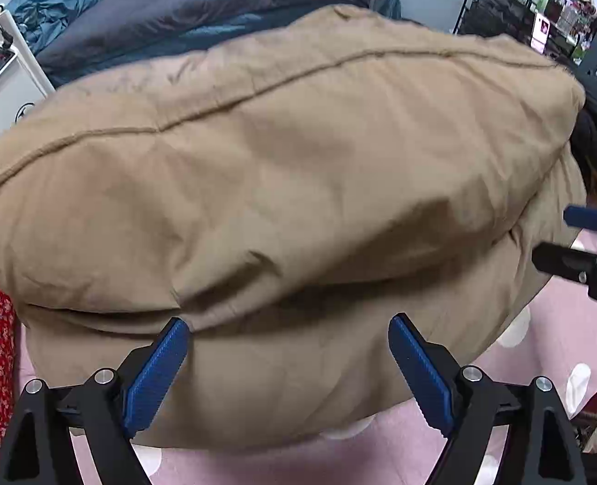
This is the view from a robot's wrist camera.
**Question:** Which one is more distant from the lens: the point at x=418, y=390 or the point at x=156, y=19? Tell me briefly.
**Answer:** It would be the point at x=156, y=19.

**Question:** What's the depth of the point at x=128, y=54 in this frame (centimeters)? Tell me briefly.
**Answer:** It's roughly 76.1 centimetres from the lens.

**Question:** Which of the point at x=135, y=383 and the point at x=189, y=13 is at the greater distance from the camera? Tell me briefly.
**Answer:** It's the point at x=189, y=13.

